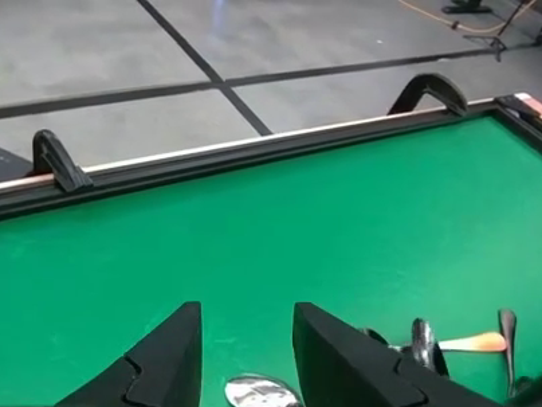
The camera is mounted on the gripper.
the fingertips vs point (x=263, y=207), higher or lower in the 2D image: Lower.
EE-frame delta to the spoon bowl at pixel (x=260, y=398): Right 26 millimeters, down 149 millimeters, forward 154 millimeters.
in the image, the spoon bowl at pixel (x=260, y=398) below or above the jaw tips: Below.
